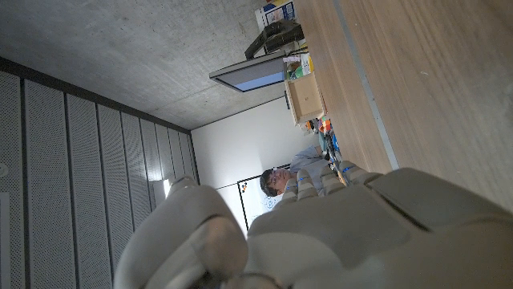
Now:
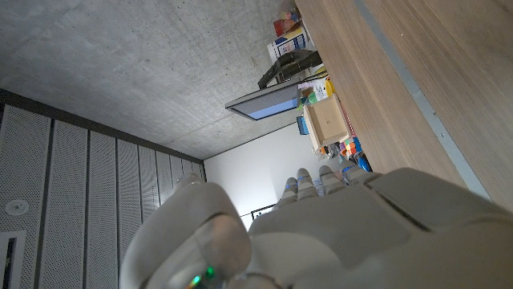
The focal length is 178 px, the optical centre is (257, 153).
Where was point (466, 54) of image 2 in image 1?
[391, 52]
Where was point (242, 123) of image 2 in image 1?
[230, 93]
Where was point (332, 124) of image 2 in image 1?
[309, 101]
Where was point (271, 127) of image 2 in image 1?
[259, 99]
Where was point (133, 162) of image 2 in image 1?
[116, 129]
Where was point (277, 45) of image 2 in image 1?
[265, 12]
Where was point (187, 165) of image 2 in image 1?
[174, 135]
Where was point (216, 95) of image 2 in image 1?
[201, 62]
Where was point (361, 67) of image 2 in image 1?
[331, 48]
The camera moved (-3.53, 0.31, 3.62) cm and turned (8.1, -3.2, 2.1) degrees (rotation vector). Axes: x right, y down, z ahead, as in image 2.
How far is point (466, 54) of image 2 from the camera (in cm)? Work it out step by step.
In image 1: (391, 52)
Lens distortion: small, but non-square pixels can throw off triangulation
Estimated depth ≈ 15.7 cm
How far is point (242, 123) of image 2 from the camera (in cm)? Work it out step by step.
In image 1: (230, 93)
Lens distortion: small
With the camera's turn undone = (230, 93) rotated by (-8.1, 3.2, -2.1) degrees = (239, 121)
Shift in x = 239 − 242 = -3 px, too small to triangulate
Estimated depth ≈ 202.3 cm
